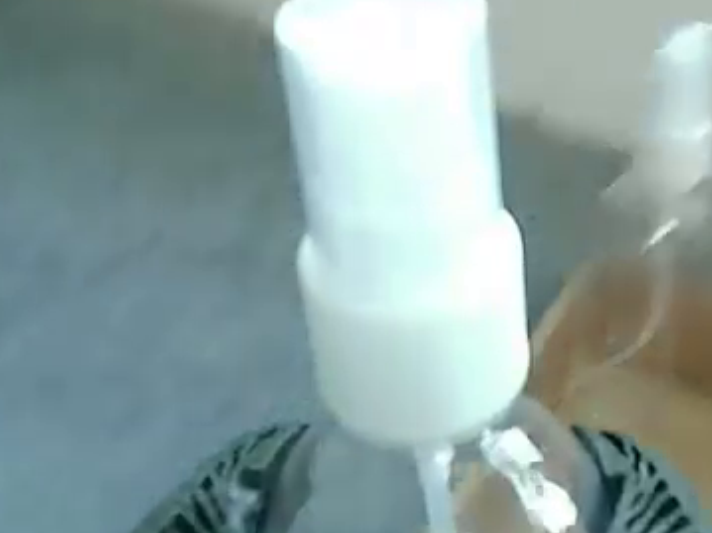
(1) Work out how far the capped bottle near <399, 195> is from the camera's viewpoint. (Unit: cm) No need to be exact. Format: JSON
Solution: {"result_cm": 7}
(2) What's the depth of the point at <369, 86> in this frame (cm)? No need to be exact. Format: JSON
Solution: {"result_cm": 7}
(3) The point at <518, 145> — depth (cm)? No need to be exact. Format: JSON
Solution: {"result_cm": 49}
